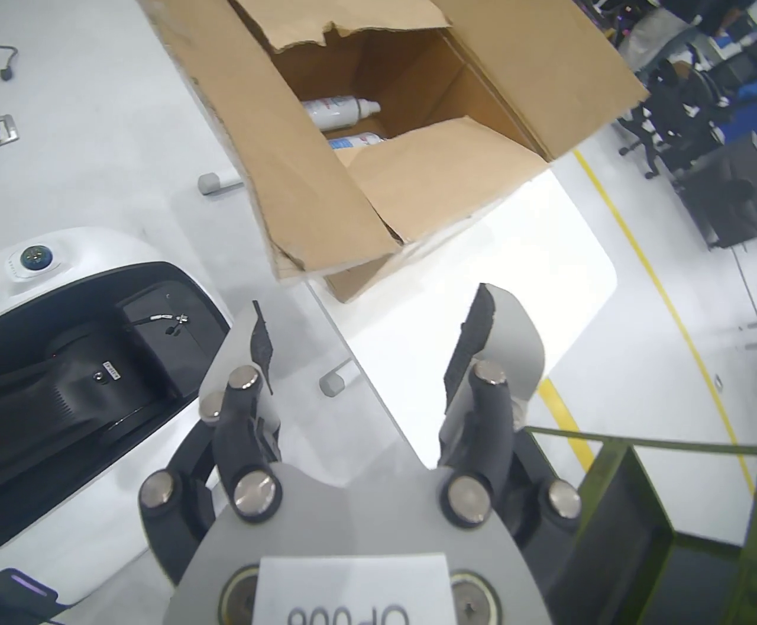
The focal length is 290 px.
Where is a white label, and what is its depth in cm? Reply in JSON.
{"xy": [392, 589], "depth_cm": 4.4}
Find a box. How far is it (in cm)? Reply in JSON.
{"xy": [482, 90], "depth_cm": 30.4}
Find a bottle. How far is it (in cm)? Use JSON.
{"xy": [329, 113], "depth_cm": 37.8}
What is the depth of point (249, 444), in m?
0.07
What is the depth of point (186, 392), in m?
0.61
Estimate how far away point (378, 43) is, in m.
0.37
